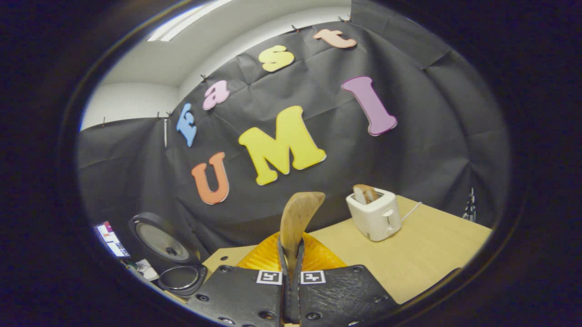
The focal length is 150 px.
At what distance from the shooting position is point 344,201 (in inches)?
24.01

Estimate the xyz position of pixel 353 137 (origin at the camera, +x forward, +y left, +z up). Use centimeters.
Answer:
(54.3, -25.9, 17.9)

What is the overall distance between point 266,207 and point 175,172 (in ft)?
2.806

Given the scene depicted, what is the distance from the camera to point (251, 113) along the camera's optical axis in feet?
2.229

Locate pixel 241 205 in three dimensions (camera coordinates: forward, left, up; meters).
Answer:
(0.758, 0.253, -0.172)

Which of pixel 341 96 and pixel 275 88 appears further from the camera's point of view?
pixel 275 88

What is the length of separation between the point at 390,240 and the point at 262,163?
654 mm

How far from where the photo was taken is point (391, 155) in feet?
1.725

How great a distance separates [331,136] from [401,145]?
32.4 cm

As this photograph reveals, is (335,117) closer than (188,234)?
Yes

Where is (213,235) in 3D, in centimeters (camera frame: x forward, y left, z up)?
(88.1, 54.0, -47.3)

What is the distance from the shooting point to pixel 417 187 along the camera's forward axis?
1.690ft

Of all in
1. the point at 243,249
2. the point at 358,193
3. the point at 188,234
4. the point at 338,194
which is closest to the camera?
the point at 358,193

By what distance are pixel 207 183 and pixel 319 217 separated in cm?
69.5

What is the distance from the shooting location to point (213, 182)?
2.668 feet

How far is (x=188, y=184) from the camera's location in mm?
892

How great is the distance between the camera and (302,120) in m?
0.600

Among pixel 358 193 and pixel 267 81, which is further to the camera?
pixel 267 81

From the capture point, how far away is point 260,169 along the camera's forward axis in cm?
70.1

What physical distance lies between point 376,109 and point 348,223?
0.596 m

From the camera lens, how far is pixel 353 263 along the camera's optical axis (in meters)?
0.371

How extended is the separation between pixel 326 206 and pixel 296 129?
15.87 inches

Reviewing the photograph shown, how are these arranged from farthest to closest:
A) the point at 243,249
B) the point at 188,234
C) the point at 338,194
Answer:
the point at 188,234 → the point at 243,249 → the point at 338,194
